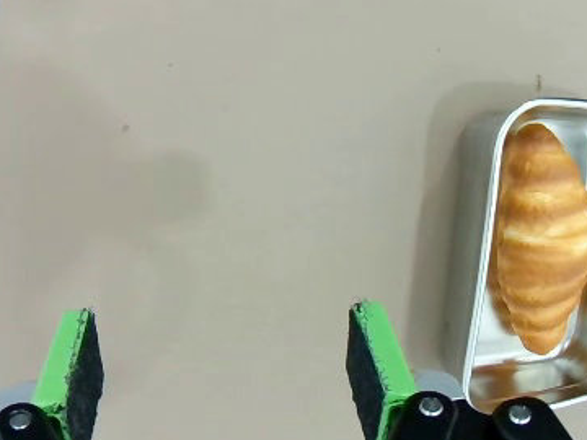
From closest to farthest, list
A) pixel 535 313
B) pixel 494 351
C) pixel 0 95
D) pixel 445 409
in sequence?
pixel 445 409 → pixel 0 95 → pixel 535 313 → pixel 494 351

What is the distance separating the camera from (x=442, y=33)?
0.33m

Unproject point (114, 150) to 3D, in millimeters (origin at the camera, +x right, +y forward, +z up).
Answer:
(-95, 304, 36)

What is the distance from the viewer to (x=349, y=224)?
33.9 cm

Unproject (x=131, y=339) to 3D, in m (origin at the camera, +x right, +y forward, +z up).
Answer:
(-0.092, 0.328, -0.070)

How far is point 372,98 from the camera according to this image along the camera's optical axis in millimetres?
326

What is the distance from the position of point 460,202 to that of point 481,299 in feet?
0.20

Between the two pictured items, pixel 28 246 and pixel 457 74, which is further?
pixel 457 74

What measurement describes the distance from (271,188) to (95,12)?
13.6 cm

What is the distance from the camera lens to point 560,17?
0.34m

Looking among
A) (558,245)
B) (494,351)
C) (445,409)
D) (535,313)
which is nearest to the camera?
(445,409)

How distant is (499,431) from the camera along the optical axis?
0.10 meters

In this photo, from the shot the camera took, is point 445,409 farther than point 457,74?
No

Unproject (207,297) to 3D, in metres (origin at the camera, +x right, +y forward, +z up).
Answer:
(-0.048, 0.332, -0.044)

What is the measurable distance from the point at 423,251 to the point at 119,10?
0.731 feet

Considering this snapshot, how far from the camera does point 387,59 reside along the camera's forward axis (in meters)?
0.32

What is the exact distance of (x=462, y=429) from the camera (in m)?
0.10

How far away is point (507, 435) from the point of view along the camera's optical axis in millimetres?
99

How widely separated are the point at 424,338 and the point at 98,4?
277 millimetres

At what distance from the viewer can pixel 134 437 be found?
34.2 cm

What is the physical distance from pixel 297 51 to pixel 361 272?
133mm

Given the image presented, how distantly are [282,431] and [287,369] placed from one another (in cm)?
4.5

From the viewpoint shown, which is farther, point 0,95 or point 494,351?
point 494,351
